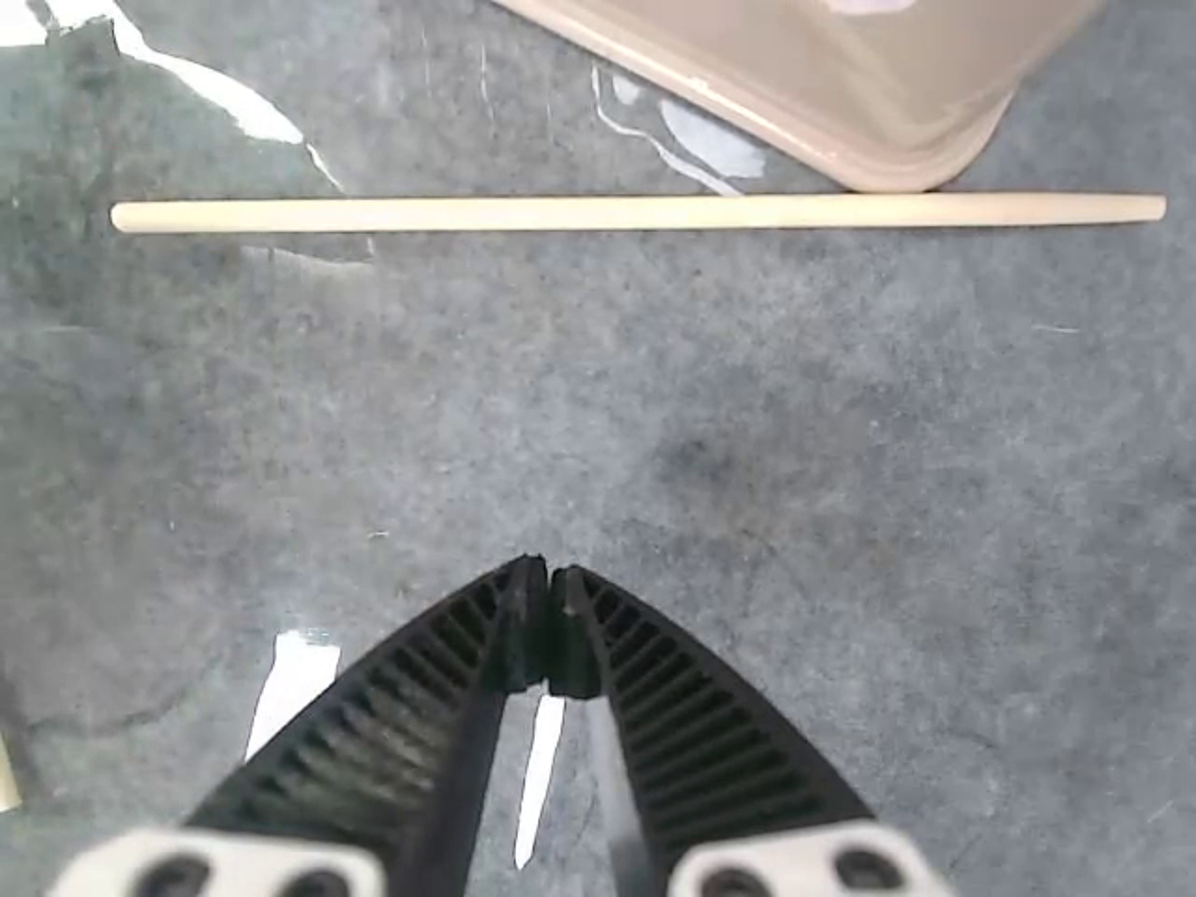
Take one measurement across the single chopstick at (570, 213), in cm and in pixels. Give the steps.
Physical size ≈ 19.9 cm
Edge pixels: (111, 218), (1165, 208)
Size in pixels = √((1165 - 111)² + (218 - 208)²) = 1054 px
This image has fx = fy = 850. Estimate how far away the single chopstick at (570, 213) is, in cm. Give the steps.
Distance = focal length · physical size / size in pixels = 850 · 19.9 / 1054 = 16.0 cm
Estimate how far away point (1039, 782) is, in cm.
15.5
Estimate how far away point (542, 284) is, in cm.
16.3
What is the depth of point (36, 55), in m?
0.173
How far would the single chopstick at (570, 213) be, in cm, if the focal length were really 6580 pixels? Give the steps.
Distance = focal length · physical size / size in pixels = 6580 · 19.9 / 1054 = 124.2 cm
